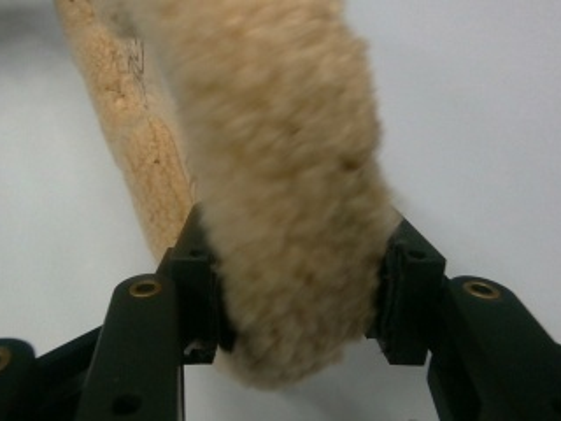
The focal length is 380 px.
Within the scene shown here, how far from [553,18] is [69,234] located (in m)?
0.323

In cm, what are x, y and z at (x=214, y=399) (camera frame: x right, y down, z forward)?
(-2.4, 6.9, 13.7)

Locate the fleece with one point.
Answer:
(276, 132)

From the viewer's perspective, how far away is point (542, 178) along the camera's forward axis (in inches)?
7.56

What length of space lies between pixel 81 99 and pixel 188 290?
0.201m

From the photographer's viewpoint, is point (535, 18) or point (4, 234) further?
point (535, 18)

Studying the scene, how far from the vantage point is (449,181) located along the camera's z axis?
19.1 cm

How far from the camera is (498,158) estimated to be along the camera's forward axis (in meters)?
0.198

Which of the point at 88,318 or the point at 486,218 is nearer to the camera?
the point at 88,318

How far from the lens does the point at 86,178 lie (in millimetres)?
191

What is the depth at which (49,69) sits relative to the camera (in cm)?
24.0

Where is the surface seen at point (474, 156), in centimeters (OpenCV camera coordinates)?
(9.7, -2.7, 20.0)

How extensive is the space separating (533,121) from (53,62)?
29.3 centimetres

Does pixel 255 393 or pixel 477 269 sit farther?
pixel 477 269

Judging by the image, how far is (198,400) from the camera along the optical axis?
0.136 meters

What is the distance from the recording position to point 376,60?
0.242 m

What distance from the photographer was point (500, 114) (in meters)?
0.215

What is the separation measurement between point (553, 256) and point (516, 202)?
28 millimetres
